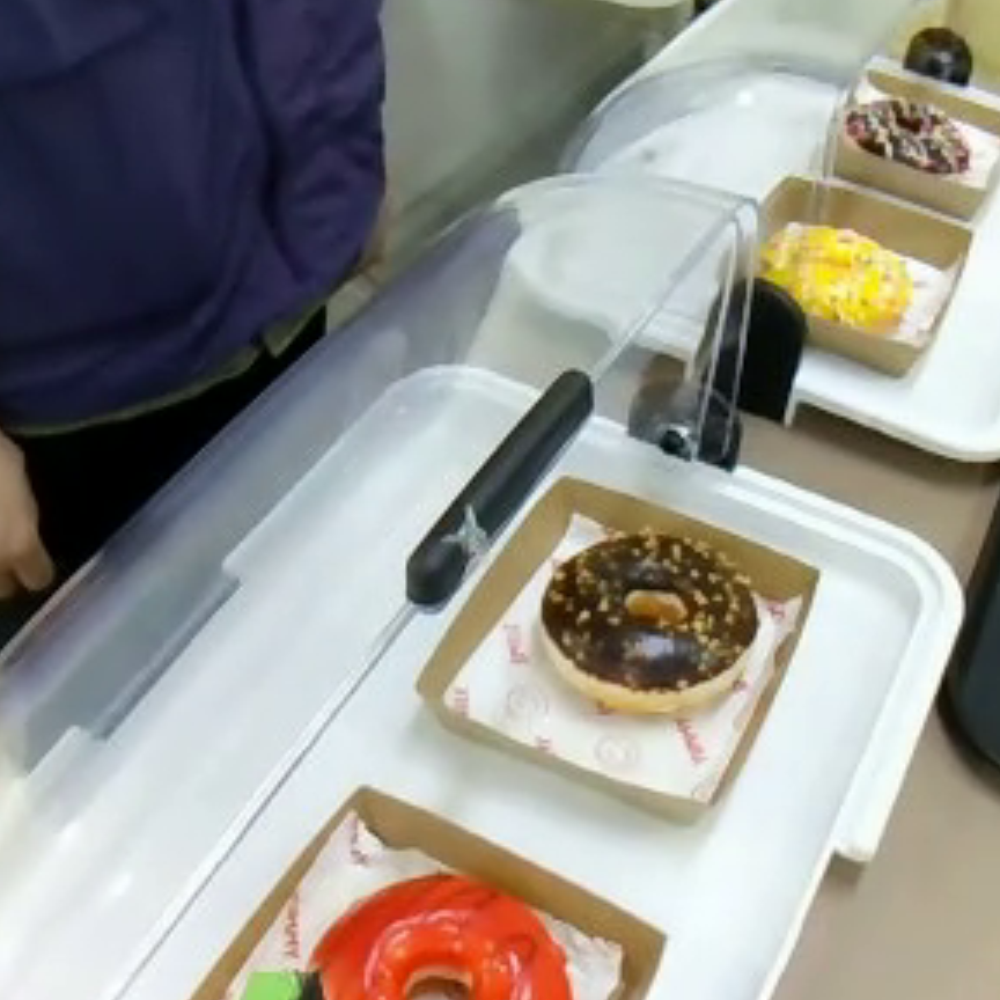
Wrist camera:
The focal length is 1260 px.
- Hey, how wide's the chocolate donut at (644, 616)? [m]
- Looks like 0.091 m.
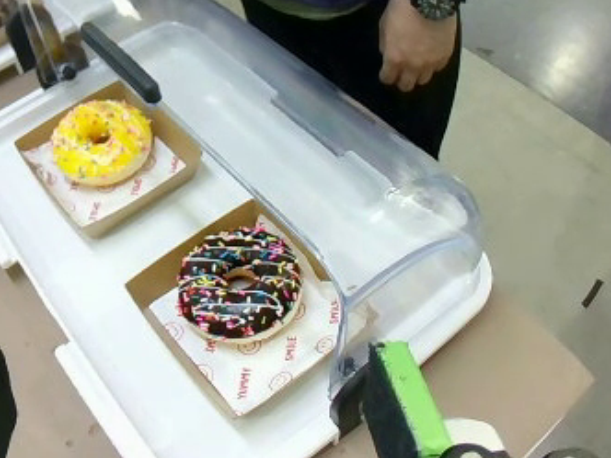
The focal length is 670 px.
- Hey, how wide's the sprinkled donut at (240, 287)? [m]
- Looks like 0.090 m.
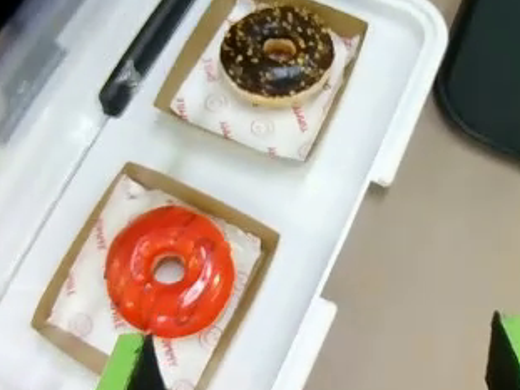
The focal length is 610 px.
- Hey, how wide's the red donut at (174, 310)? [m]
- Looks like 0.089 m.
